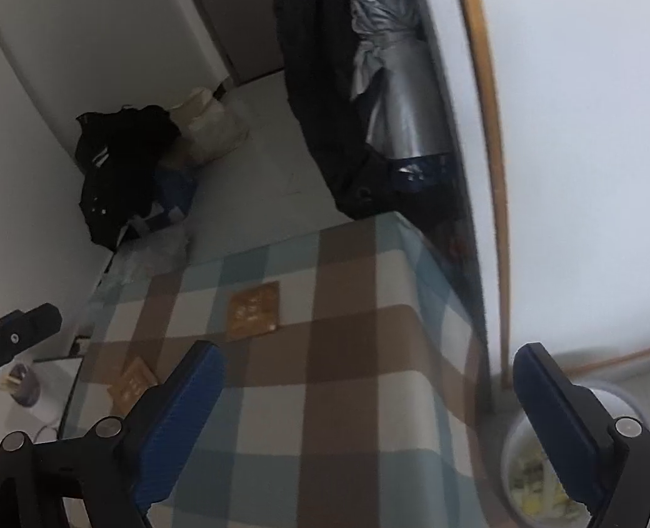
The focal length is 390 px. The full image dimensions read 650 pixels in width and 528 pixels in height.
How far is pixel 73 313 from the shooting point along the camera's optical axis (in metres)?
1.16

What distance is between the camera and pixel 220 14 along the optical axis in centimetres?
205.1

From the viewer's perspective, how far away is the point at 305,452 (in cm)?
27.7

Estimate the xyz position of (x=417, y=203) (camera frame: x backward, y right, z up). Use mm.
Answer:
(-452, 112, 73)

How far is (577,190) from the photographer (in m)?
0.23

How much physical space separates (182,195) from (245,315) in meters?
1.24

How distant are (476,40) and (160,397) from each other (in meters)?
0.21

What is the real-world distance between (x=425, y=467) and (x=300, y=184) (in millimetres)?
1165

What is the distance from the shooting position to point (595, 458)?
0.06 meters

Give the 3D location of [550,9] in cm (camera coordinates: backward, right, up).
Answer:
(-14.4, 11.6, 13.5)

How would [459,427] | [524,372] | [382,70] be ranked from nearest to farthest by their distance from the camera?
[524,372], [382,70], [459,427]

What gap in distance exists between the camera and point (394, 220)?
394 mm

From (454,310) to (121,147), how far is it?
4.084ft

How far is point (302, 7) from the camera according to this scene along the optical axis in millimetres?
322

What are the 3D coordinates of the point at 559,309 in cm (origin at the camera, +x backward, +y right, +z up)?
(-35.5, 24.8, -5.3)

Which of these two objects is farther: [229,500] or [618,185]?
[229,500]

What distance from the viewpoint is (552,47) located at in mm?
161

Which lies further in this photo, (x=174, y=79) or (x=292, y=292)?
(x=174, y=79)

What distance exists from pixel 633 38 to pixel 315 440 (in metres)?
0.36

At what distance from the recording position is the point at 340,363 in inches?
12.42

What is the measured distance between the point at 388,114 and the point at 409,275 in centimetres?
15.0

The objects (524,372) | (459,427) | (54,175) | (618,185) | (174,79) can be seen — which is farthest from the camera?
(174,79)

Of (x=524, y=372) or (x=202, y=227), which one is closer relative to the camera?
(x=524, y=372)
